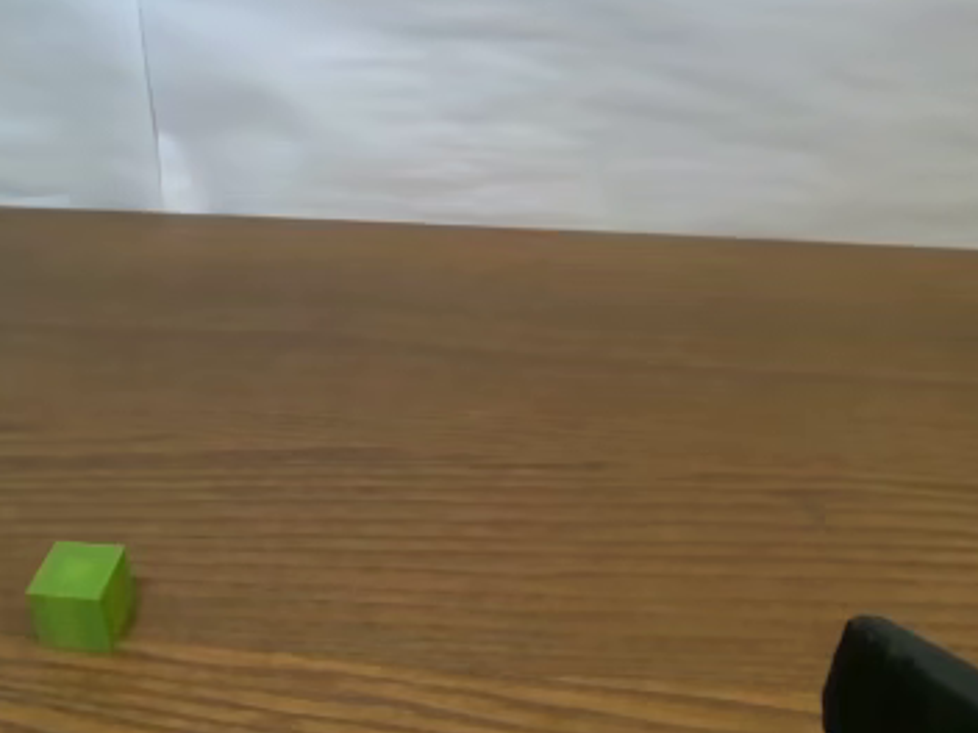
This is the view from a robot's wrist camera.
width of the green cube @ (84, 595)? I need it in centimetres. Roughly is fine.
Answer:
Around 4 centimetres, I'd say.
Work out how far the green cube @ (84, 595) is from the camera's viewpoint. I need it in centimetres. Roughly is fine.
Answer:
It's about 31 centimetres away.
